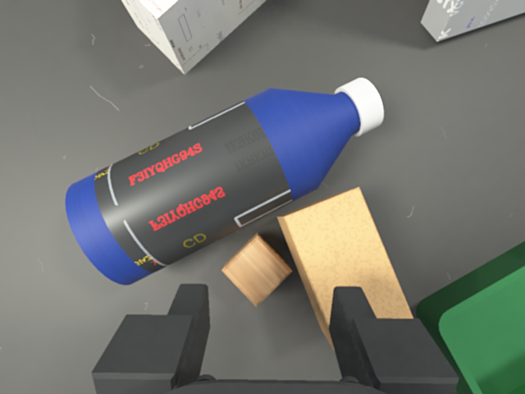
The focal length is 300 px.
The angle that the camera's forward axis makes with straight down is 4°.
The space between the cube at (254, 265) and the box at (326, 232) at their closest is 0.5 centimetres.
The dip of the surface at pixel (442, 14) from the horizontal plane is 90°.
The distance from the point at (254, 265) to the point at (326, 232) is 4.6 centimetres.
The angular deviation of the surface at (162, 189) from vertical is 89°.
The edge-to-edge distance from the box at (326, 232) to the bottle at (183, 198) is 0.4 centimetres.
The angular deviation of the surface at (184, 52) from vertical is 0°.
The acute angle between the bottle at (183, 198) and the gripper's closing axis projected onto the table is 28°.
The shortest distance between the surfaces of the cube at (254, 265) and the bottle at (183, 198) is 0.8 centimetres.
